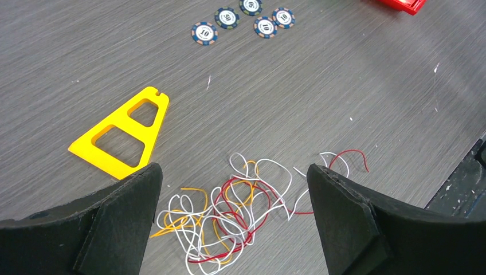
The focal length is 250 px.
[request] Tell me the sideways offset of the yellow triangle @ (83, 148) relative to the end effector.
A) 0.191 m to the right
B) 0.191 m to the left
[reply] B
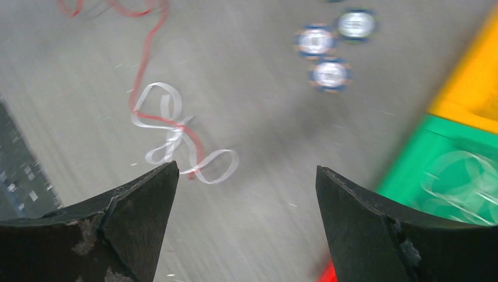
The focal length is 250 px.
[request] Tell me the sideways offset of the yellow bin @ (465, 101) relative to the end effector.
A) 0.204 m to the left
B) 0.204 m to the right
[reply] B
